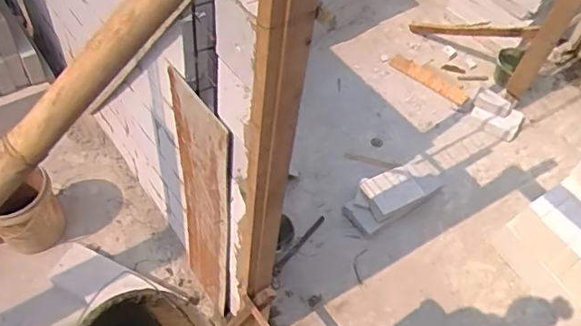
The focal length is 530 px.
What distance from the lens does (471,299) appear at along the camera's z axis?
2.340 m

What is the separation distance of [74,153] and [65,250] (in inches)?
18.84

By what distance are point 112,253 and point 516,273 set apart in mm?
1779

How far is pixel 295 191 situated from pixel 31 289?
1225 mm

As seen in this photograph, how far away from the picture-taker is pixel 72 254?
2142 millimetres

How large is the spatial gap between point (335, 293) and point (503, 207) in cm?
95.6

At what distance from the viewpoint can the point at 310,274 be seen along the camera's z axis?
7.705 ft

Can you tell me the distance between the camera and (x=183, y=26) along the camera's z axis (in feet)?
4.135

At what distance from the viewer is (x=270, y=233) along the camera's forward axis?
1.509 meters

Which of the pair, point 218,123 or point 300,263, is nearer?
point 218,123

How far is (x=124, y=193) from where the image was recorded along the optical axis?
7.757ft

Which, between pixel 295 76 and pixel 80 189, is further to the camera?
pixel 80 189

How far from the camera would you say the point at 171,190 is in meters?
2.030

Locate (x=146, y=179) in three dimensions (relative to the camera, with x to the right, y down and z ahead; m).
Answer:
(-0.610, 0.069, 2.233)

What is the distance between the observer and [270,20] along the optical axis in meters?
0.942

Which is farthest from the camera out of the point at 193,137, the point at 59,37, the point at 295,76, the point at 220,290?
the point at 59,37

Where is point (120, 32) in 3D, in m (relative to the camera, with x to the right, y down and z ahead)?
(-0.225, -0.173, 0.695)

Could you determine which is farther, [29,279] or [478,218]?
[478,218]

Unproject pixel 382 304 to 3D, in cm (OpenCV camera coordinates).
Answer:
(40.4, 62.2, 231.5)

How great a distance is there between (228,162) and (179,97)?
21.7 cm

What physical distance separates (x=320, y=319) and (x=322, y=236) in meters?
0.375

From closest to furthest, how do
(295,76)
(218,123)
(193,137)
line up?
(295,76) < (218,123) < (193,137)

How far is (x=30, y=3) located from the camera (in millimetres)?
2326
